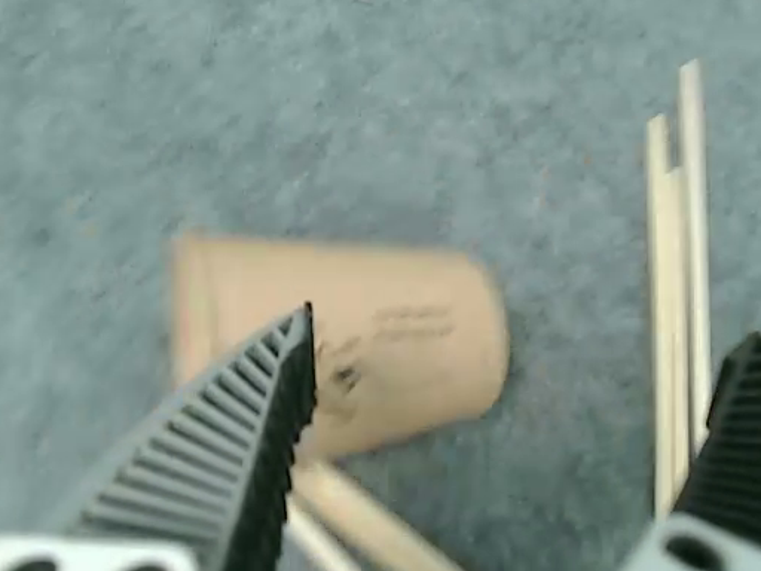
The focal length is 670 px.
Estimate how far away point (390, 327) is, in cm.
18.0
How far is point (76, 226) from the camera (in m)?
0.221
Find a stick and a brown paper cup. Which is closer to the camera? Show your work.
Stick: at (344, 506), depth ≈ 20.8 cm
Brown paper cup: at (409, 320), depth ≈ 18.2 cm
Compare the depths: 18.2 < 20.8
Closer to the camera: brown paper cup
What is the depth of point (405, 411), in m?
0.187
